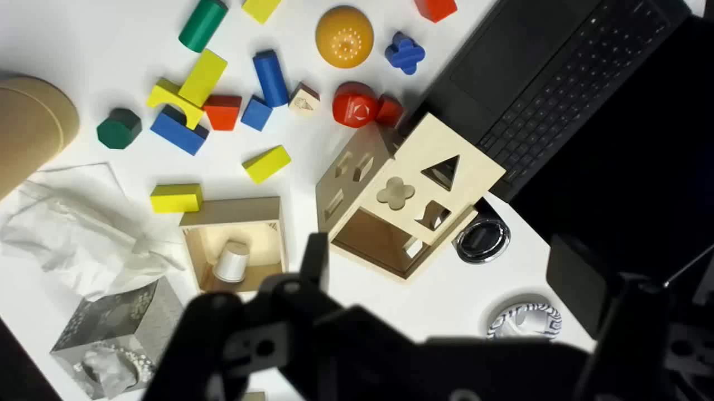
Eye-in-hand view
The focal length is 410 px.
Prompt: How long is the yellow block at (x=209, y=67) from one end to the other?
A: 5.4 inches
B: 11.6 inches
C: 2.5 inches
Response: C

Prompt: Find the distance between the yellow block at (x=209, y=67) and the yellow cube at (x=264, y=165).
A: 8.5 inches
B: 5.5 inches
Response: B

